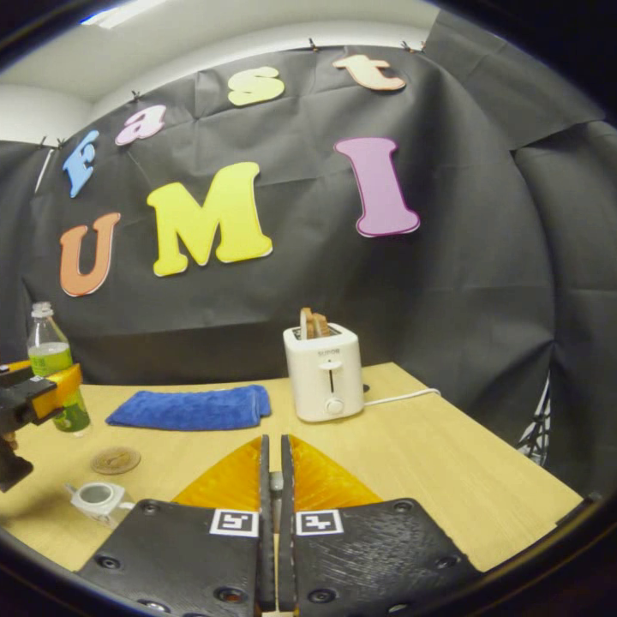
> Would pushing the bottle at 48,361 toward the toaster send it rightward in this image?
yes
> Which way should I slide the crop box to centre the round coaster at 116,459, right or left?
left
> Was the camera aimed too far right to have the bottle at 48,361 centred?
yes
